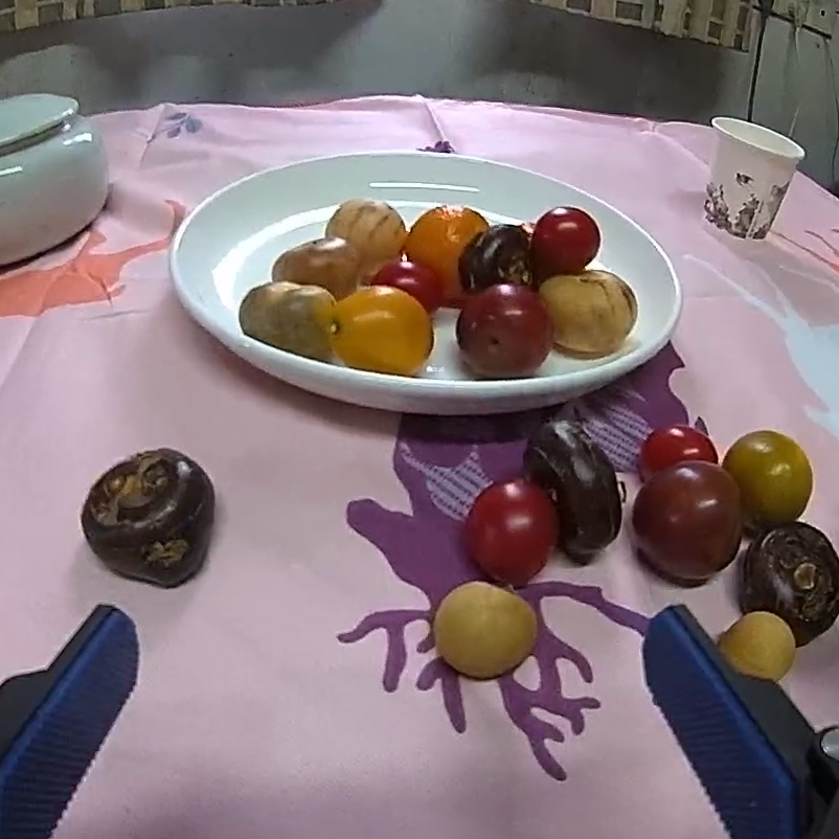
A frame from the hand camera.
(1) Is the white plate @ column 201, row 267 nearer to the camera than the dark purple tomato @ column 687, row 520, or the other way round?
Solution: dark purple tomato
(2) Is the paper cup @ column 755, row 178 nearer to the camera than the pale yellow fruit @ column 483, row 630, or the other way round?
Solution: pale yellow fruit
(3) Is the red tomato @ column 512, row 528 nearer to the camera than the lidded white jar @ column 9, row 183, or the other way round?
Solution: red tomato
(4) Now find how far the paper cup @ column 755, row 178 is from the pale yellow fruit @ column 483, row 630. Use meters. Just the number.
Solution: 0.377
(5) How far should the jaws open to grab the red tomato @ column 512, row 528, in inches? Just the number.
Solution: 1.2
